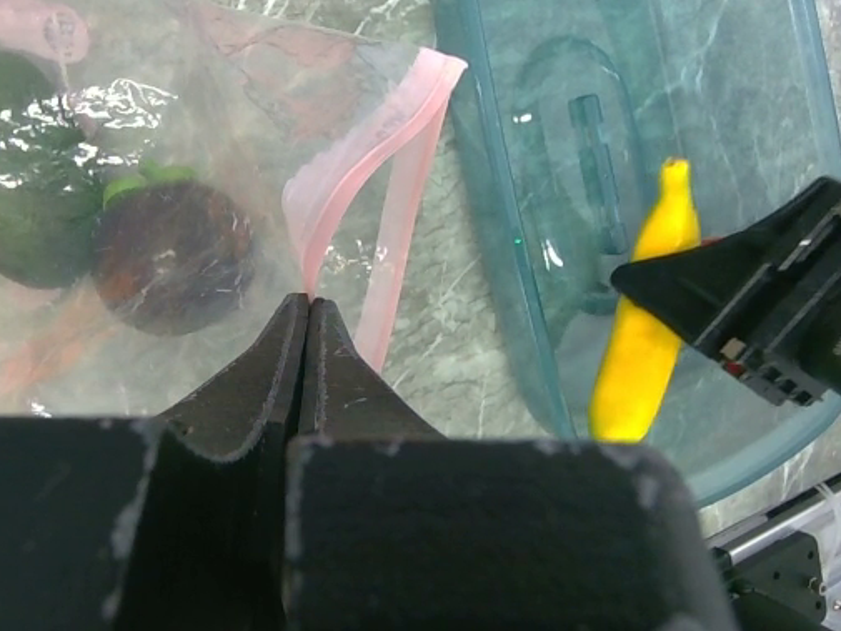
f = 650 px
The breadth of the dark purple round fruit at 172,252 is about 76 millimetres.
A string stretched from the dark purple round fruit at 172,252 to the dark green fruit at 17,158 would measure 78 millimetres.
The estimated depth of the dark purple round fruit at 172,252 from the camera is 307 millimetres.
